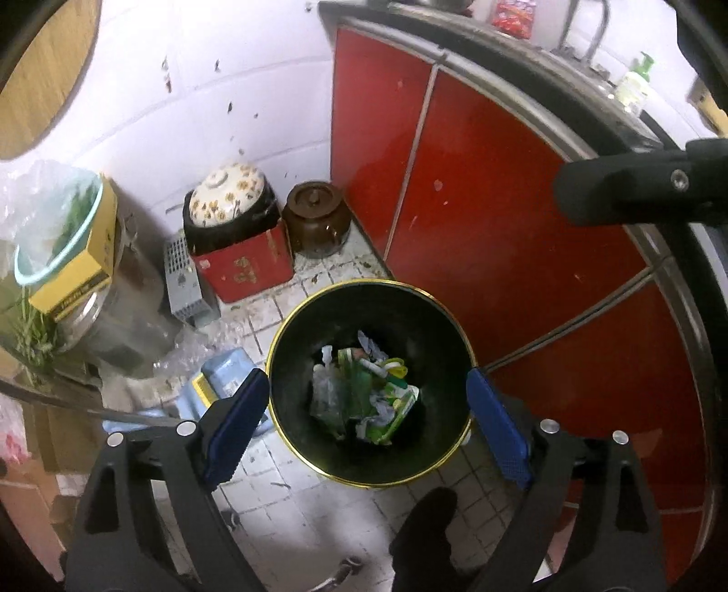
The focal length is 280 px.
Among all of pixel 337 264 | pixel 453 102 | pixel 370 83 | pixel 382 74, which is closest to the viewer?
pixel 453 102

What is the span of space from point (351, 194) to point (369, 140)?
0.254 metres

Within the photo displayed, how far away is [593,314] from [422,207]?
1.210 feet

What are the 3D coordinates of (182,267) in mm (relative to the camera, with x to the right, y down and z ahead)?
(-548, -84, 710)

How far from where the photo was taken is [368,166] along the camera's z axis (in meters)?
0.645

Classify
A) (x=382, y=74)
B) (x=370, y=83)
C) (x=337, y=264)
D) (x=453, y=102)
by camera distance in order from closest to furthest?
(x=453, y=102) < (x=382, y=74) < (x=370, y=83) < (x=337, y=264)

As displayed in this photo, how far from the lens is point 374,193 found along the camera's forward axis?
688 mm

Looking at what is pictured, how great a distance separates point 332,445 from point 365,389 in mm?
111

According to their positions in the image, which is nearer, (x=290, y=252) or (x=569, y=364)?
(x=569, y=364)

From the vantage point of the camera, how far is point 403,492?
2.088 ft

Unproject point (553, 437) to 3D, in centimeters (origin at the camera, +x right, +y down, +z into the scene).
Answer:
(5.6, 4.2, 6.1)

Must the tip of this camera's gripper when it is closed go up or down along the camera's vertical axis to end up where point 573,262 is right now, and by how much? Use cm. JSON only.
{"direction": "up", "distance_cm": 7.4}

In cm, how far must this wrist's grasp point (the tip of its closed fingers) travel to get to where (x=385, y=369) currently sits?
35.5

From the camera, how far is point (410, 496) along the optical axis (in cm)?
63.2

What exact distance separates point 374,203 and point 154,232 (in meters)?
0.719

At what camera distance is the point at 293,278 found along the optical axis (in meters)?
0.895

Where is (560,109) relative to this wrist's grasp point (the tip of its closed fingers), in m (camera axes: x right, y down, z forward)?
(0.180, -0.205, 0.037)

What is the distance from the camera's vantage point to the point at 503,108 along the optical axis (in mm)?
256

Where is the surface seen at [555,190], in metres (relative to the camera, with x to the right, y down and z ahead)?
(0.217, -0.120, 0.249)

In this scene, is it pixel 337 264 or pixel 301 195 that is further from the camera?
pixel 337 264

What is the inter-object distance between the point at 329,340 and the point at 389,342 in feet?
0.335

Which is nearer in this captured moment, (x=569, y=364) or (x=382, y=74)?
(x=569, y=364)

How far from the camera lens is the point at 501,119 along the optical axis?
0.882ft

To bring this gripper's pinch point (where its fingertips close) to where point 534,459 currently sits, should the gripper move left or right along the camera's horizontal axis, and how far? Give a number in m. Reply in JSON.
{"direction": "right", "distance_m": 0.049}

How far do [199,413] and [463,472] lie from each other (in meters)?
0.755

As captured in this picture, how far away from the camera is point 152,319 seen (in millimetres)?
613

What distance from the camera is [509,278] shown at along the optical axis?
38.8 centimetres
